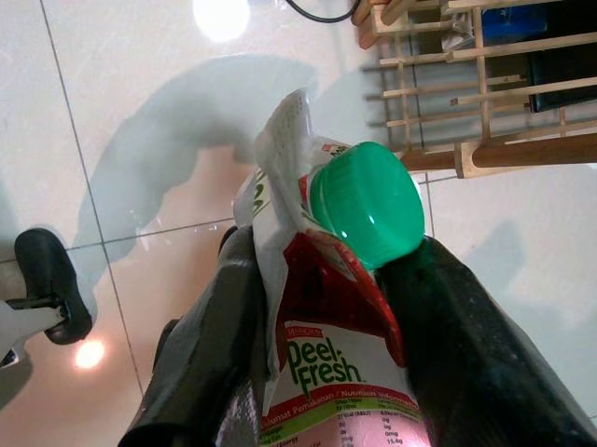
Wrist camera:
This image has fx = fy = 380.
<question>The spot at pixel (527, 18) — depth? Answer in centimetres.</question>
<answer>Approx. 46.1 cm</answer>
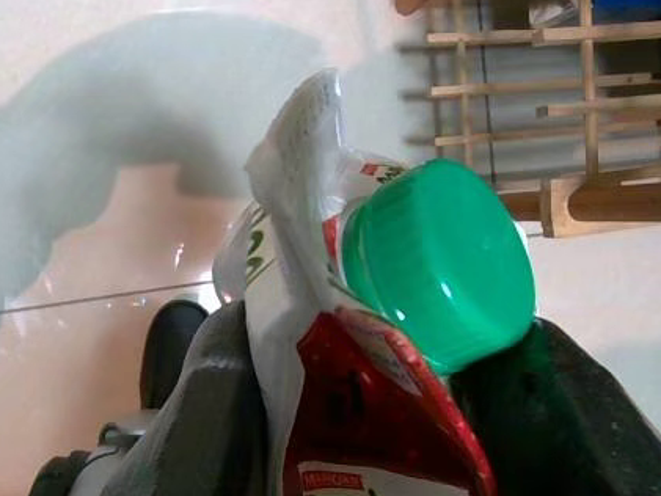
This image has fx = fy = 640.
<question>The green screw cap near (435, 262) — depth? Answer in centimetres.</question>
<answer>Approx. 7.1 cm</answer>
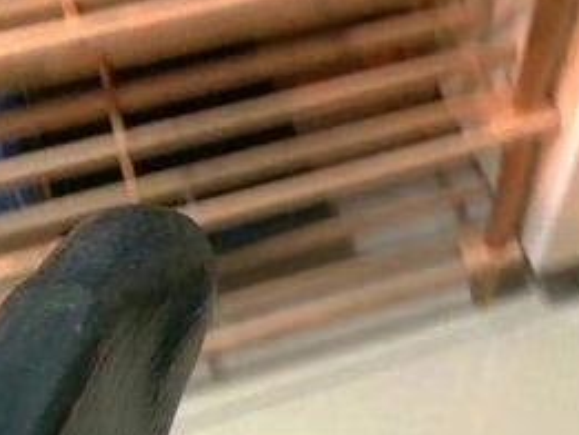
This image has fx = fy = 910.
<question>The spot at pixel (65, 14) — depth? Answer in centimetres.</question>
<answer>Approx. 45.0 cm</answer>
